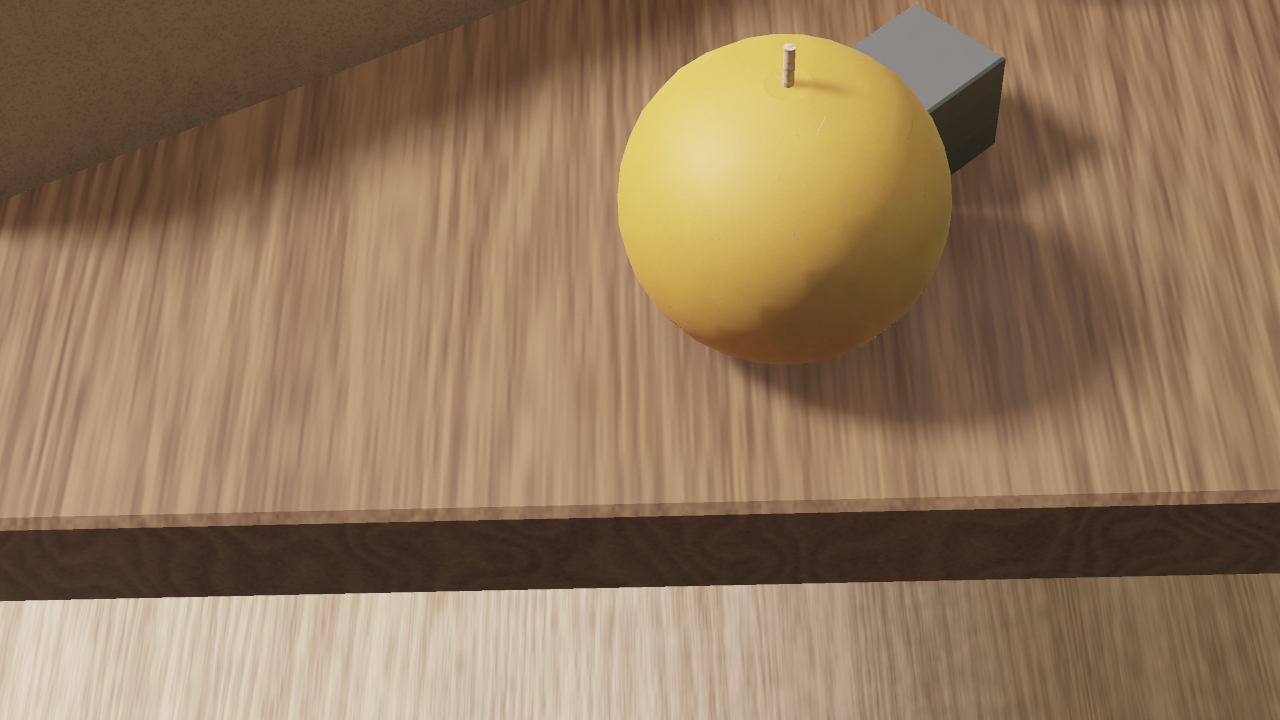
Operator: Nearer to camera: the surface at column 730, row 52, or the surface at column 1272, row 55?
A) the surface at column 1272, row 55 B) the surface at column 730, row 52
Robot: B)
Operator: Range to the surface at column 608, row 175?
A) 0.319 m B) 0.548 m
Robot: B)
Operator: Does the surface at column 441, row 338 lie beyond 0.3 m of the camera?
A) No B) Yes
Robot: B)
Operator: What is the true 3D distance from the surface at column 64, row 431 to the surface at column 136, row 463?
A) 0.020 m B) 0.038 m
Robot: A)
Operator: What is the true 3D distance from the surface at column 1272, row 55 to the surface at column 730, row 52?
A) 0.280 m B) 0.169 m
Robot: B)
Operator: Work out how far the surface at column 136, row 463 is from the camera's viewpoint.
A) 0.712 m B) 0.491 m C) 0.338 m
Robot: B)
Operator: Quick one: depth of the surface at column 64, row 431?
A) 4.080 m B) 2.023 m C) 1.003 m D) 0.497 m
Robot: D)
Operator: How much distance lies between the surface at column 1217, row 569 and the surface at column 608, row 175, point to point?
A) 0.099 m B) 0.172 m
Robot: B)
